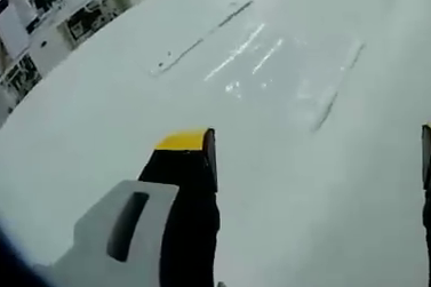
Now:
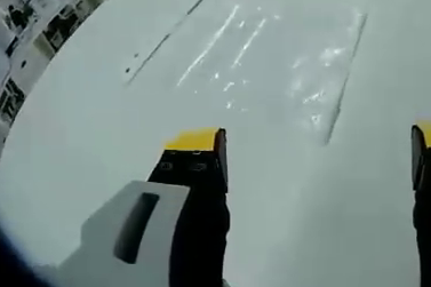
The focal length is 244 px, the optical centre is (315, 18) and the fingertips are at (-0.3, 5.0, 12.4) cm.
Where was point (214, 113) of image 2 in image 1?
[224, 113]
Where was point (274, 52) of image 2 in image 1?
[287, 66]
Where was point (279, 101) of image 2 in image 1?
[284, 104]
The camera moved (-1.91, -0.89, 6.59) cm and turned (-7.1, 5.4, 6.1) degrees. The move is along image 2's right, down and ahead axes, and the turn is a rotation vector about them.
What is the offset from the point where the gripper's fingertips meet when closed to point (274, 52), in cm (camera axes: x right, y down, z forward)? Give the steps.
In image 1: (287, 66)
Lens distortion: too large to triangulate
Estimated depth ≈ 28.4 cm
Right of the camera = (x - centre x) · depth / focal length = (274 - 315) · 28.4 / 244 = -4.8 cm
Down from the camera = (y - centre y) · depth / focal length = (52 - 18) · 28.4 / 244 = 4.0 cm
Offset = (right, down, depth) - fingertips = (-4.8, 4.0, 28.4) - (-0.3, 5.0, 12.4) = (-4.5, -1.0, 16.0) cm
Is that point where the fingertips would close? no
